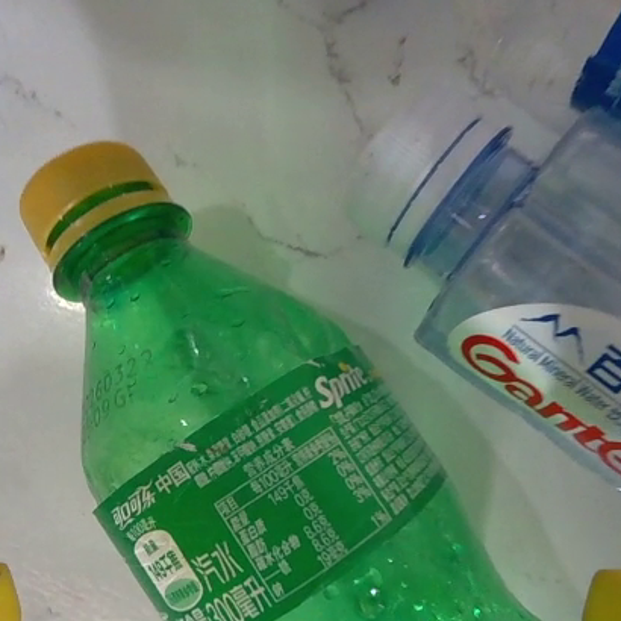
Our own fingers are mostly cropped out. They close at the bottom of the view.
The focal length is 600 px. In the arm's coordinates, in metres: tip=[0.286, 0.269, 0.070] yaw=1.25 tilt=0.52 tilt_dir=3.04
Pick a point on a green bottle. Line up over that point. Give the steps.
Green bottle: at (283, 514)
Where the gripper would land: (301, 598)
Gap right in the image ≈ -0.003 m
Gap up in the image ≈ 0.014 m
Image right, in the arm's axes = (cos(yaw), sin(yaw)) = (cos(1.25), sin(1.25)) = (0.315, 0.949)
Image up, in the arm's axes = (-sin(yaw), cos(yaw)) = (-0.949, 0.315)
Move = gap right × image right + gap up × image up = -0.003 × (0.315, 0.949) + 0.014 × (-0.949, 0.315) = (-0.014, 0.002) m
Target = tip + move = (0.286, 0.269) + (-0.014, 0.002) = (0.272, 0.271) m
Distance to move = √((-0.014)² + 0.002²) = 0.014 m
Lined up already (within 0.02 m)? 0.014 < 0.02, so yes
